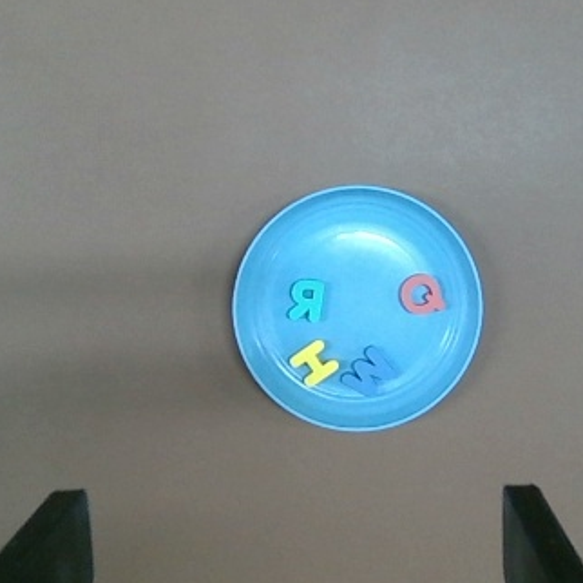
Q: Does the blue plate measure less than 0.41 m from side to side?
A: Yes
